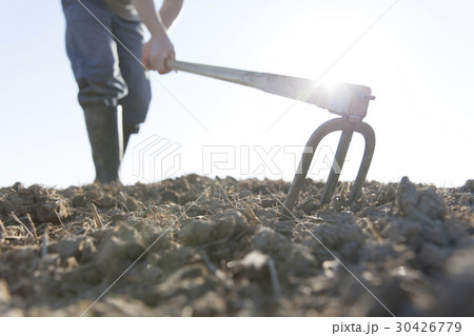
- The black rubber boot at pixel <103, 141> or the wooden handle at pixel <291, 86>: which one is nearer the camera?
- the wooden handle
- For this image, determine the depth of the curved metal tine at pixel <309, 158>. Roughly is fine.
- 4 ft
- Width of the wooden handle at pixel <291, 86> greater than 0.07 ft? True or false?
- true
